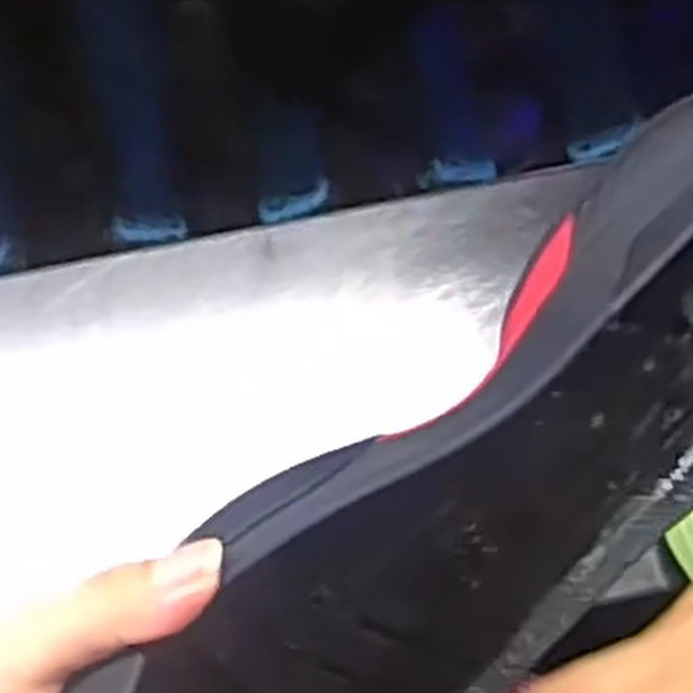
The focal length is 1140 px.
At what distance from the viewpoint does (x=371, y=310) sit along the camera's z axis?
2.010 feet

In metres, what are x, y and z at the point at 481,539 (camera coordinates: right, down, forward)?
(0.038, 0.055, 0.318)

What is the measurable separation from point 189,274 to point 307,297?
67 mm

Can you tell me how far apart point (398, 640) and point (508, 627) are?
0.119 ft

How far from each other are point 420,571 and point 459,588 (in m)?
0.02

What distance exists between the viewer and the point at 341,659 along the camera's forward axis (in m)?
0.31

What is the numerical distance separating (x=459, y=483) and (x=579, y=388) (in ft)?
0.14

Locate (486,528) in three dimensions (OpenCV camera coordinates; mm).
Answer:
(39, 51, 317)

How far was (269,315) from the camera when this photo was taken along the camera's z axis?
2.025ft

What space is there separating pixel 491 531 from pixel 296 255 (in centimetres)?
33.3

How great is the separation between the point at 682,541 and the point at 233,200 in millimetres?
393

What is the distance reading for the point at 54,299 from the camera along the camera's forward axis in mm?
623

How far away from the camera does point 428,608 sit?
1.051 ft

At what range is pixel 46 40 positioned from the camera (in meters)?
0.76

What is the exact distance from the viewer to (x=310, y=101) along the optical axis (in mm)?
721

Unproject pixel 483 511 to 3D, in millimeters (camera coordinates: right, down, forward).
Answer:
(38, 46, 313)

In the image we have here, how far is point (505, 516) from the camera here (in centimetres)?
31.8

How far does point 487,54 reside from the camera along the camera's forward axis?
775 mm
